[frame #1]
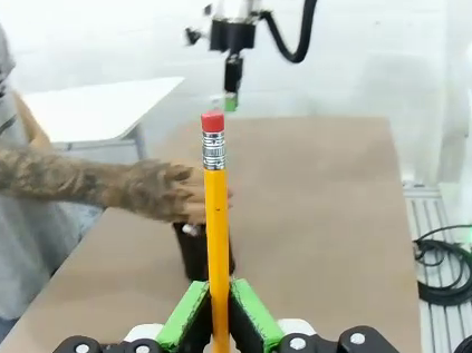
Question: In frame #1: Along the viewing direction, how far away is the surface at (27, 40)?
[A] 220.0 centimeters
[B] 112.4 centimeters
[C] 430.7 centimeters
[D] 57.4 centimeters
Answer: A

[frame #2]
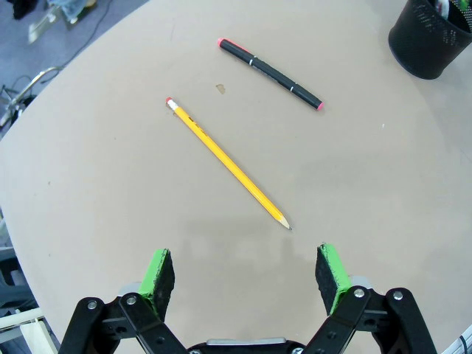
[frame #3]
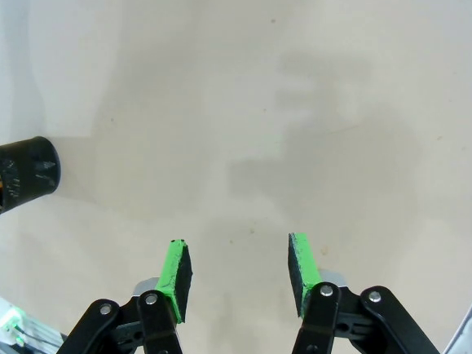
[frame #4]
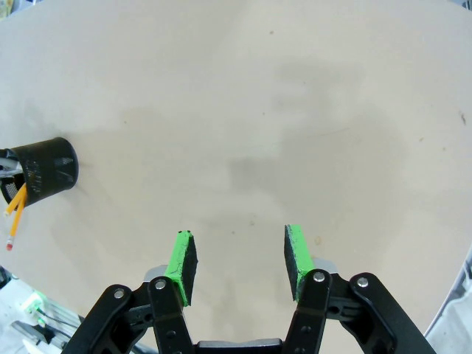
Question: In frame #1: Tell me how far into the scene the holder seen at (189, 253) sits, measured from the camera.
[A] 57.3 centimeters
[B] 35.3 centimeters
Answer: A

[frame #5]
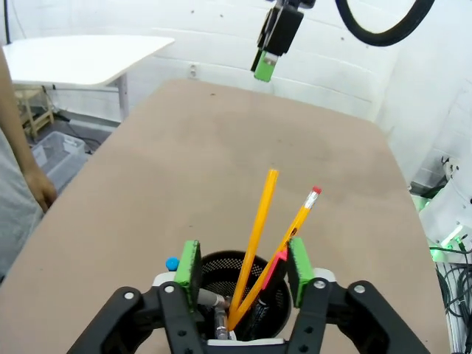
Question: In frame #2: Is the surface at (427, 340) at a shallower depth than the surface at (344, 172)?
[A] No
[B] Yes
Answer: B

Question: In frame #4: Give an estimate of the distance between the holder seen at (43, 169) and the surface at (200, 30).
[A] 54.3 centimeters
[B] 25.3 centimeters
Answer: B

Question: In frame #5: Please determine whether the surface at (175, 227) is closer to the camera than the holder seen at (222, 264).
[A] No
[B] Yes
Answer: A

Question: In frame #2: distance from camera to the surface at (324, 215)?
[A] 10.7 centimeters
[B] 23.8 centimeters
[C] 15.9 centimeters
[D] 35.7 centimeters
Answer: B

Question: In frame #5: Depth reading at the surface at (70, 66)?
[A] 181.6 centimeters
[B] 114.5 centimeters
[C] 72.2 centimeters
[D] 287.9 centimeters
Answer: C

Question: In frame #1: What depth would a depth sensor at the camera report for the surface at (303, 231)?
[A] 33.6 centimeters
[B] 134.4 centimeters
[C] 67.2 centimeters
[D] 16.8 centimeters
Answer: C

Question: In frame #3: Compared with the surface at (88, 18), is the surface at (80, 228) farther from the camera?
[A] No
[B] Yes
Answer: B

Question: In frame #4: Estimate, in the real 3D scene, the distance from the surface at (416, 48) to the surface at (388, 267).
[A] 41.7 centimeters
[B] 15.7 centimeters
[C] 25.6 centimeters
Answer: C

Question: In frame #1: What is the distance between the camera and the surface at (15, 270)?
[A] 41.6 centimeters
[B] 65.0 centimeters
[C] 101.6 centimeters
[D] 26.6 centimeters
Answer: B

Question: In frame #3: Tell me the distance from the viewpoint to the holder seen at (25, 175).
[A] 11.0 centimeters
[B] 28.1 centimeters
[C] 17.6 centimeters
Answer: B

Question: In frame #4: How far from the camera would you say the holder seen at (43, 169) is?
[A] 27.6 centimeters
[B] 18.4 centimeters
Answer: A

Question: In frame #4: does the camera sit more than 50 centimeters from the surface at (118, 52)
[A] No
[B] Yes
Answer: A

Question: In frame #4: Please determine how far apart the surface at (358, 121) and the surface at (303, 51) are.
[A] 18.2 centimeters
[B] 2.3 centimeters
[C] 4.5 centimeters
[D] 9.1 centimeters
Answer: D

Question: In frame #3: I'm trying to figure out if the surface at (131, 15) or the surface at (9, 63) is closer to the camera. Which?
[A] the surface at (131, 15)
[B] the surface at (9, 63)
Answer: A

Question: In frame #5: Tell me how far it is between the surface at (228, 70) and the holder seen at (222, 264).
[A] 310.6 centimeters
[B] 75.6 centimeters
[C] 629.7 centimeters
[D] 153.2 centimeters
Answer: D

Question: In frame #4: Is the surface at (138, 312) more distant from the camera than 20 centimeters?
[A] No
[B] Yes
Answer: A

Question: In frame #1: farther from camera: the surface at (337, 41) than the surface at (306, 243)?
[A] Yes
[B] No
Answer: A

